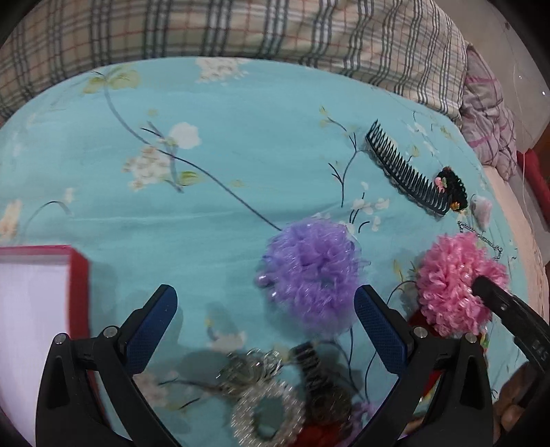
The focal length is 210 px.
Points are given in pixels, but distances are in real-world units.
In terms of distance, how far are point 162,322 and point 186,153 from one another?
0.454ft

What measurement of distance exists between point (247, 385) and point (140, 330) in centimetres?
9.0

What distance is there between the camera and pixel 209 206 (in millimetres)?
162

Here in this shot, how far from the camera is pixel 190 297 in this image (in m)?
0.137

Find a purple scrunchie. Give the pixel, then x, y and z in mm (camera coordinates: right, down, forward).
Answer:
(309, 272), at (27, 28, 123)

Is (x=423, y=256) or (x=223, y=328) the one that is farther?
(x=423, y=256)

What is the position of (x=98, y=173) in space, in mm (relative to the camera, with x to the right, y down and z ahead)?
(-149, -46, 142)

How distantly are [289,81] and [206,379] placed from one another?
1.019 feet

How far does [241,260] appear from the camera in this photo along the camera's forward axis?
0.153 meters

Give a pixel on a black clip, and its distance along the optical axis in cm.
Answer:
(313, 368), 11.8 cm

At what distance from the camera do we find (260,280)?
0.487ft

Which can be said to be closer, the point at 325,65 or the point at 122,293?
the point at 122,293

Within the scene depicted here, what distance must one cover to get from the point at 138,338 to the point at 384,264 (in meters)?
0.177

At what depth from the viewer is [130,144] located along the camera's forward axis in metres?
0.156

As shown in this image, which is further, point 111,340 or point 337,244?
point 337,244

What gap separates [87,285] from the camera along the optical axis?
0.372ft

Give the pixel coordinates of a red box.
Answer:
(79, 292)

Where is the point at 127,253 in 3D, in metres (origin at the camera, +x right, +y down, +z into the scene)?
(-0.104, 0.021, 0.137)

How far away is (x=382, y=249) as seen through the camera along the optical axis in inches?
6.32

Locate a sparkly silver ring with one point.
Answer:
[268,409]

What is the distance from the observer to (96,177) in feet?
0.464
